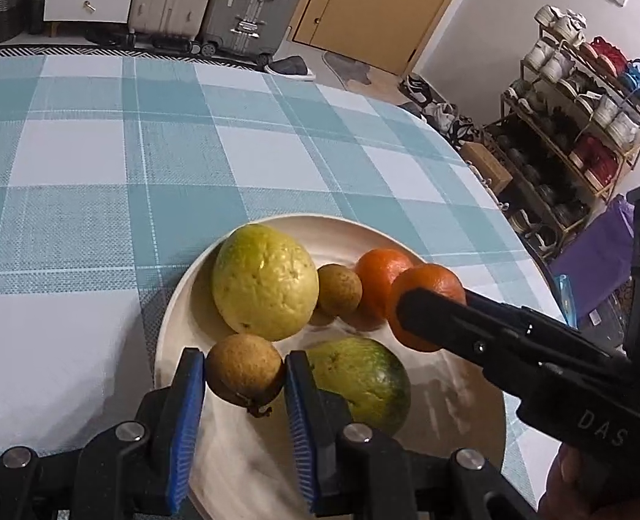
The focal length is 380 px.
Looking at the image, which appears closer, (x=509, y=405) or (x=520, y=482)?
(x=520, y=482)

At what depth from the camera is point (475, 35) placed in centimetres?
218.3

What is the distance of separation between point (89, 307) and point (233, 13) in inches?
62.55

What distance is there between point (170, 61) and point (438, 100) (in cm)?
246.3

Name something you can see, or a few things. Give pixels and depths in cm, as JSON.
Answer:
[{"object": "round brown fruit", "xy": [244, 370], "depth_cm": 11.2}, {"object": "cream round plate", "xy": [254, 503], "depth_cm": 14.1}]

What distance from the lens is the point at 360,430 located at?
8.1 centimetres

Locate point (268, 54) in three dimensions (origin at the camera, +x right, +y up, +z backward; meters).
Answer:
(-0.200, 0.951, -1.548)

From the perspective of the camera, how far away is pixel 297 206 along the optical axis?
0.931ft

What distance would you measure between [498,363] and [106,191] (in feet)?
0.76

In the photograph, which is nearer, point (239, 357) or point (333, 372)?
point (239, 357)

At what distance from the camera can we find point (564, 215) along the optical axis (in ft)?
5.01

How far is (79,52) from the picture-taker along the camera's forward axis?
1.09m

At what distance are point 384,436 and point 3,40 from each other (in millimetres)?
1859

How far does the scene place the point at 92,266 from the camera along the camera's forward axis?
0.577ft

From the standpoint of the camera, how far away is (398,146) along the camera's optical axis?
1.462 ft

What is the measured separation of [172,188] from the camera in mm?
235

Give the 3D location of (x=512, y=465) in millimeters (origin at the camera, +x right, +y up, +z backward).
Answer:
(157, -153, -232)

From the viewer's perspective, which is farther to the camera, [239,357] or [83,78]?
[83,78]
